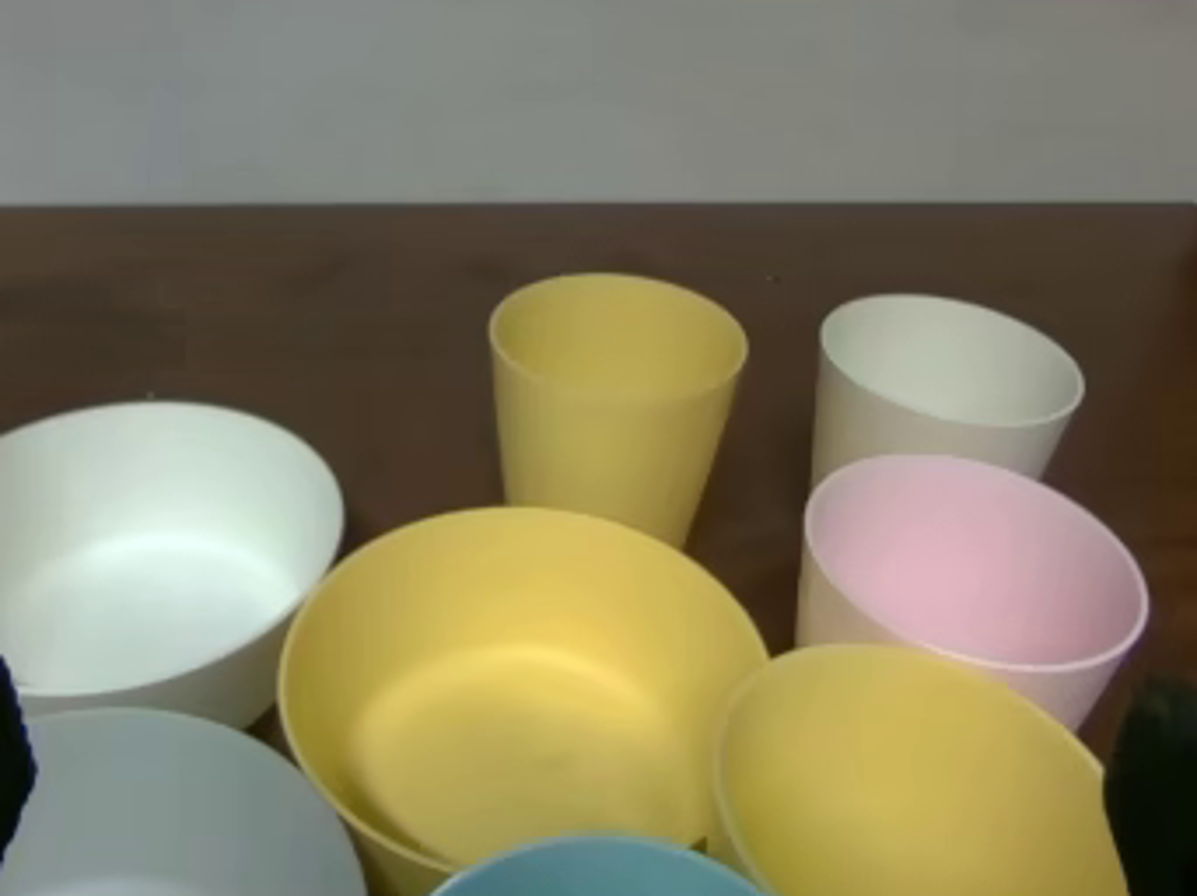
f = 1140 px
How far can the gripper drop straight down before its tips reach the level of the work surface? The tips are 176 mm up.
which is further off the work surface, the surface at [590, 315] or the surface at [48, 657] The surface at [590, 315] is higher.
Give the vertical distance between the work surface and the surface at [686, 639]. Its height is 31 mm.
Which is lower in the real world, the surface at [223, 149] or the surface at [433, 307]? The surface at [433, 307] is lower.
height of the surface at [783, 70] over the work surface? It's 78 mm up.
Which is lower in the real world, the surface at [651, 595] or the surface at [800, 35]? The surface at [651, 595] is lower.
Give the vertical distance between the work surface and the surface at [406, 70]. Its height is 74 mm.
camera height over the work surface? The camera is at 253 mm.
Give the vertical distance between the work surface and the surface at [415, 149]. It's 31 mm up.
